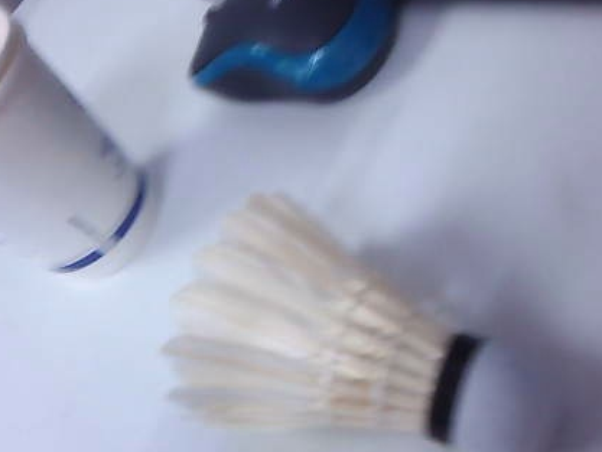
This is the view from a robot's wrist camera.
Locate the badminton with one point.

(328, 337)

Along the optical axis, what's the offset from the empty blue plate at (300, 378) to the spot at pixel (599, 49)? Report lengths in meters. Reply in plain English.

I don't see any empty blue plate in this image.

Check if the spot at pixel (438, 101) is closer to camera than the spot at pixel (514, 249).

no

What's the depth to the spot at pixel (45, 7)? Report lengths in meters. Reply in plain English.

Looks like 0.458m.

